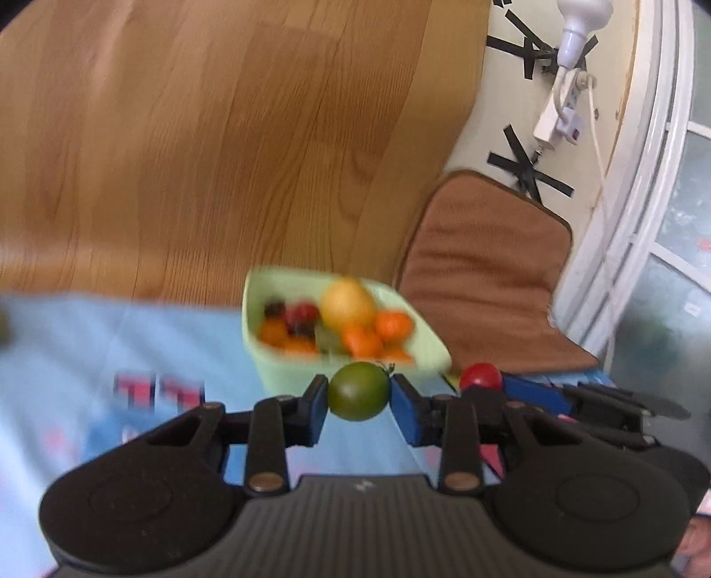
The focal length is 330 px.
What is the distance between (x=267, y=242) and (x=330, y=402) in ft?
0.924

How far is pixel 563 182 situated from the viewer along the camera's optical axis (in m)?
0.479

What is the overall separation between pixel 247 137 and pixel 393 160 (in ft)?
0.552

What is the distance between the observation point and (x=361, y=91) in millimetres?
294

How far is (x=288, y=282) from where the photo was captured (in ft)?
1.170

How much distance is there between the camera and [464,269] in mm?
469

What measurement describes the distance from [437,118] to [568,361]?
0.380 metres

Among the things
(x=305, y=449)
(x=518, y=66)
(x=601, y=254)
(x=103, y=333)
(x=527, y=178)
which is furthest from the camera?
(x=601, y=254)

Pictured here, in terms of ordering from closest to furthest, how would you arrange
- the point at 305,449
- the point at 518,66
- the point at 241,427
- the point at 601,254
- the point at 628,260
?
the point at 241,427 < the point at 305,449 < the point at 518,66 < the point at 628,260 < the point at 601,254

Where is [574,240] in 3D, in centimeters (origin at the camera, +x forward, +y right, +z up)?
(56.5, 42.9, 13.3)

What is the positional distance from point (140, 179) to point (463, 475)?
37.7 cm

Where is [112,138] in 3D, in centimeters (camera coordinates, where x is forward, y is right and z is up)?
(23.8, -26.2, 17.4)

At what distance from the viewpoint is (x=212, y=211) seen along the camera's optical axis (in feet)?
1.078

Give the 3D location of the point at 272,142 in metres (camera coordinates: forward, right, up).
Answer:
(0.304, -0.094, 0.169)

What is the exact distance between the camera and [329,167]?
1.129ft

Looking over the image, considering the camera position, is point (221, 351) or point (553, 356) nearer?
point (221, 351)

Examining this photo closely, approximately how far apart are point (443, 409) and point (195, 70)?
35.1cm

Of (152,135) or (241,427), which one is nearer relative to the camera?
(241,427)

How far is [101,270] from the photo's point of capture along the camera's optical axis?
293mm

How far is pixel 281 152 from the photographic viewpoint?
1.032 ft

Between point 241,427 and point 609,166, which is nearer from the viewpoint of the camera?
point 241,427

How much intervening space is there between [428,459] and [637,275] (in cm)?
55.4

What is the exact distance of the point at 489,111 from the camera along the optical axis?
371 mm
